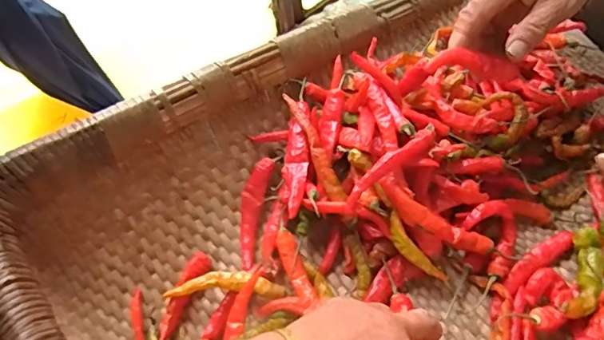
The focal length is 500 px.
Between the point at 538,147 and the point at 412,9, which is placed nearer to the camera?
the point at 538,147

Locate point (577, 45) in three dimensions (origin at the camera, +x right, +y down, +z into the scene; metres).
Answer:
(0.293, -0.133, 0.528)

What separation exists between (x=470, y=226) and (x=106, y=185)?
0.301 meters

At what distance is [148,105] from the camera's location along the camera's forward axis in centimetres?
41.2

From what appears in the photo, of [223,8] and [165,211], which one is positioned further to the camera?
[223,8]

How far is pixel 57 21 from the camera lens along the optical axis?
65.0 centimetres

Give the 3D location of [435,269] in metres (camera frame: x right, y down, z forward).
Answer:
(0.108, 0.080, 0.401)

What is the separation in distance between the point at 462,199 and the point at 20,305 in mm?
335

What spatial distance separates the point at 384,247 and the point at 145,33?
71.2 cm

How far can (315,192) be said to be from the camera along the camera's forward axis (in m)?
0.410

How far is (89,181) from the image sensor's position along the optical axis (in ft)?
1.329

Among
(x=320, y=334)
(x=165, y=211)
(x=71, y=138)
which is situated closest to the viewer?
(x=320, y=334)

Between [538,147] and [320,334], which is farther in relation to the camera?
[538,147]

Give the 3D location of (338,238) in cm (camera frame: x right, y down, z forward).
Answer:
(3.2, 6.0, 43.8)

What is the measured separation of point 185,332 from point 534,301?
0.287 metres

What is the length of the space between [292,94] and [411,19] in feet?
0.527

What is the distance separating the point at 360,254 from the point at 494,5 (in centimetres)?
22.4

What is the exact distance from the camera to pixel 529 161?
0.469 m

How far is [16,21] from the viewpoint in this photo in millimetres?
597

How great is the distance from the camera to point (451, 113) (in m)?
0.444

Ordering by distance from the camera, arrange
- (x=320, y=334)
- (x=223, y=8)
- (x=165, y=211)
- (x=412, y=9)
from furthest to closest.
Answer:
(x=223, y=8), (x=412, y=9), (x=165, y=211), (x=320, y=334)

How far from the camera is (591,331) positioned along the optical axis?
0.363 meters

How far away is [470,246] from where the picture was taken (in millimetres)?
395
